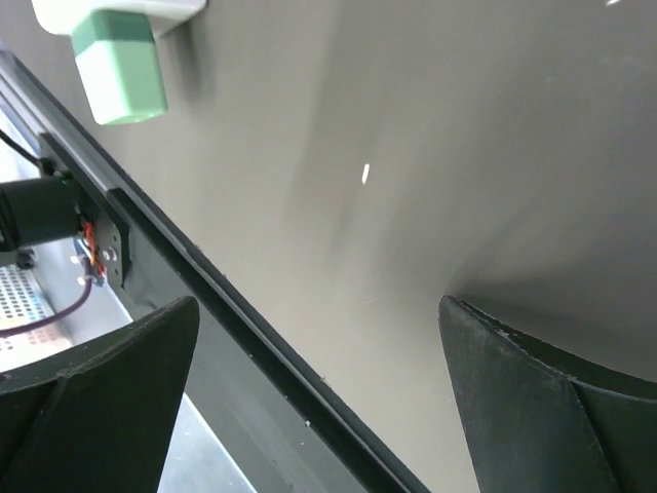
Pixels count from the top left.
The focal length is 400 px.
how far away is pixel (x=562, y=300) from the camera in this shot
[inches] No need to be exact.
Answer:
5 in.
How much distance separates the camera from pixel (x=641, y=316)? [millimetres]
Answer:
110 mm.
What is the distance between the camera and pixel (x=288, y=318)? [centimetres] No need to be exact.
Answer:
23 cm.
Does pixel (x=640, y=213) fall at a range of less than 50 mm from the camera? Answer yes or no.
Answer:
No.
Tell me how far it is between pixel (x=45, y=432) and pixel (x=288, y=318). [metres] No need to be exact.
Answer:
0.16 m.
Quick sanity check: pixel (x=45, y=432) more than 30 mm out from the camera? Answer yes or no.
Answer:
Yes.
